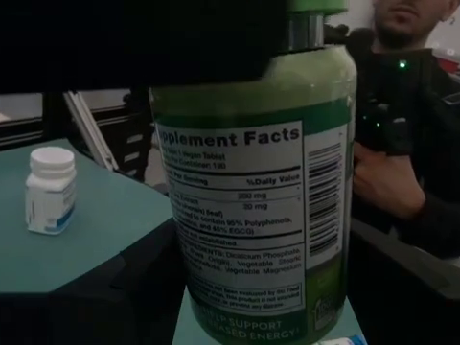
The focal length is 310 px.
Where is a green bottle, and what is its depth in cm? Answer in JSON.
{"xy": [255, 135], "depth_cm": 6.0}
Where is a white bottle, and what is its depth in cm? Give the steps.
Location: (51, 181)
Opposite edges: (49, 234), (52, 147)
Size in the image = sqrt((52 - 49)^2 + (234 - 147)^2) = 87 px
Physical size ≈ 9.0 cm
Distance from the camera = focal length * physical size / size in the image = 310 * 9.0 / 87 = 32.1 cm
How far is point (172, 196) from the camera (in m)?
0.077
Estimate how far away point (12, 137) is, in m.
0.453
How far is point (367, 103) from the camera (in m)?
0.484
